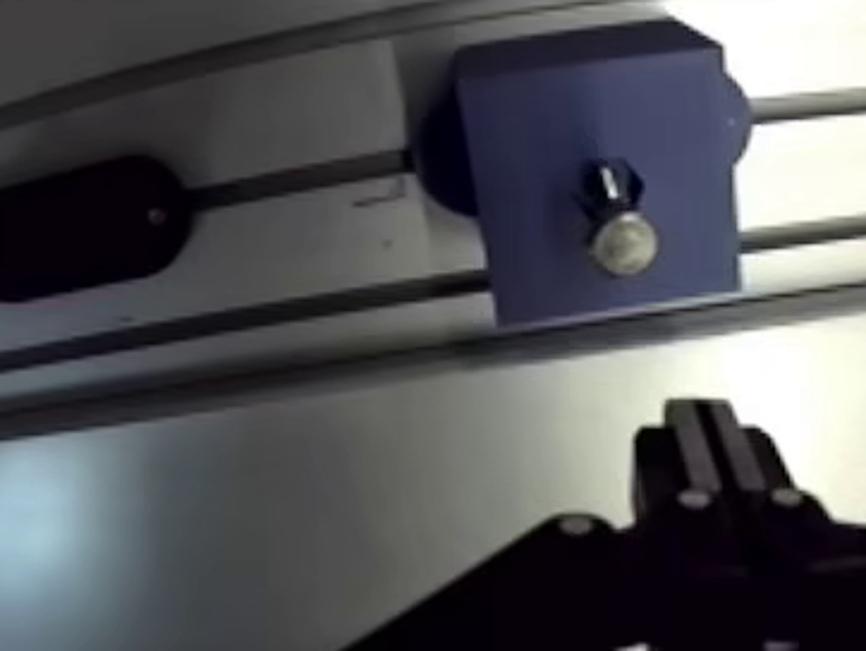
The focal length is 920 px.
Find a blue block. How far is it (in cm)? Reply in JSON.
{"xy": [577, 99], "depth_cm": 24.4}
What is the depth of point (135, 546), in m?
0.377
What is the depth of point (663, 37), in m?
0.261
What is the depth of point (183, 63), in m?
0.306
